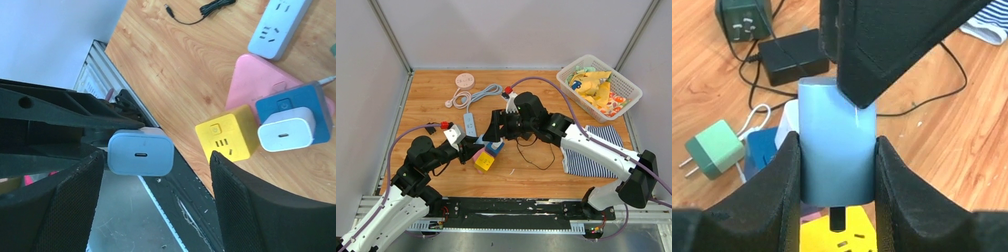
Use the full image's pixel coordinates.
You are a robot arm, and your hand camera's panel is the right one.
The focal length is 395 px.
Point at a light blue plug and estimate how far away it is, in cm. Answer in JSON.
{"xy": [837, 144], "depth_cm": 12.7}
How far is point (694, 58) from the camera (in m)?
0.468
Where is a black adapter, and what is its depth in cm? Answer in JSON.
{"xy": [794, 58], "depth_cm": 43.5}
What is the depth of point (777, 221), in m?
0.073
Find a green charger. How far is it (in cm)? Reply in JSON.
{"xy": [711, 151], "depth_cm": 37.2}
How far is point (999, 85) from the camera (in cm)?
46.3
